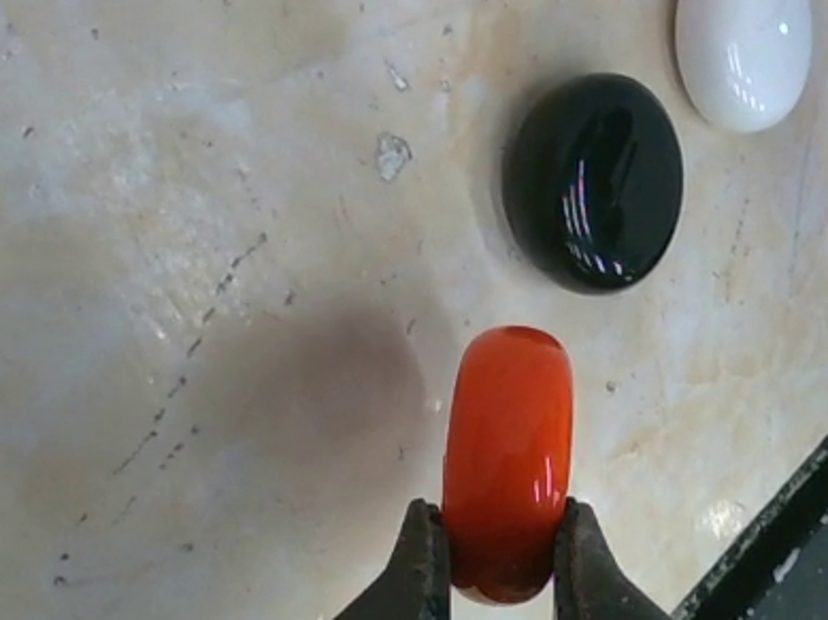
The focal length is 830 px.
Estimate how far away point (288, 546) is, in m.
0.162
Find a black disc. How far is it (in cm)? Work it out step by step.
Position in the image: (592, 180)
Endpoints: (592, 75), (592, 290)
Apparent span = 290 - 75 = 215 px
Physical span ~ 4.6 cm
Distance from the camera = focal length * physical span / apparent span = 830 * 4.6 / 215 = 17.8 cm
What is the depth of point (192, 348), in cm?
14.2
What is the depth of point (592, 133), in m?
0.174
